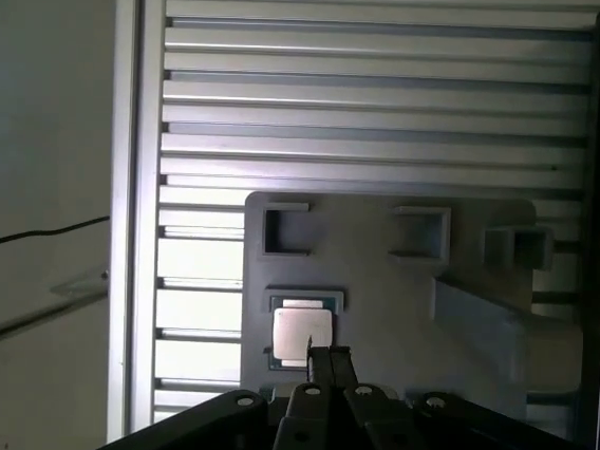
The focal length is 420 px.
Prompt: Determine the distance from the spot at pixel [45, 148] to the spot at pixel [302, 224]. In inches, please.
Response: The segment joining the spot at pixel [45, 148] and the spot at pixel [302, 224] has a length of 44.4 inches.

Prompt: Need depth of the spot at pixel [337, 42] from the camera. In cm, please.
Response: Seen from the camera, the spot at pixel [337, 42] lies at a depth of 31.7 centimeters.

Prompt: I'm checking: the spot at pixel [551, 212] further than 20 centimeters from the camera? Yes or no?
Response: yes

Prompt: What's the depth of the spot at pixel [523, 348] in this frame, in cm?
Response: The camera sees the spot at pixel [523, 348] at a depth of 17.5 centimeters.

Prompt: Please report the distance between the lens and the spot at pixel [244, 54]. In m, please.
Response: The range from the camera to the spot at pixel [244, 54] is 0.318 meters.

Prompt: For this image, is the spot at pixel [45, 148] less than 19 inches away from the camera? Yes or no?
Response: no

